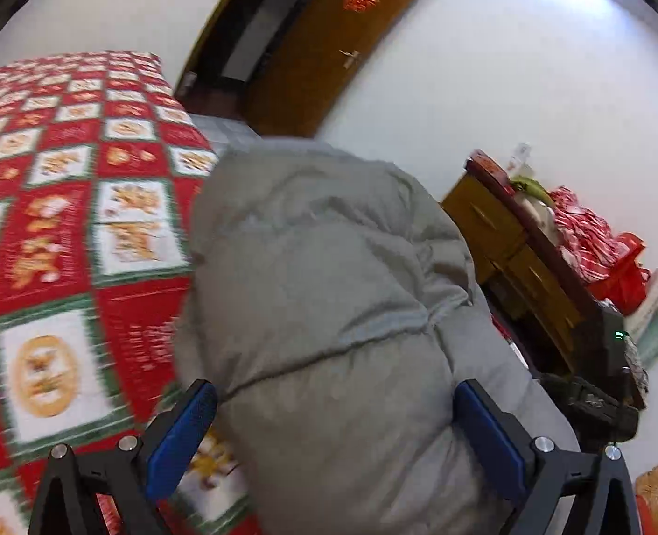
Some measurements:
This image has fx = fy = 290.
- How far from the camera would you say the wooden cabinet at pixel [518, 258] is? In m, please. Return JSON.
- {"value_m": 0.835}
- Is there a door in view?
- Yes, there is.
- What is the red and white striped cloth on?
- The striped cloth is on top of the wooden furniture with drawers.
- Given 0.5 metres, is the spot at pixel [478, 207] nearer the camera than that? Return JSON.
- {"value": false}
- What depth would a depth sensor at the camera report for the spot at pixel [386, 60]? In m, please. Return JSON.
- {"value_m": 1.469}
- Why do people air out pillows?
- Airing out pillows helps remove moisture and stale smells.
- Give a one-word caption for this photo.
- Bedroom
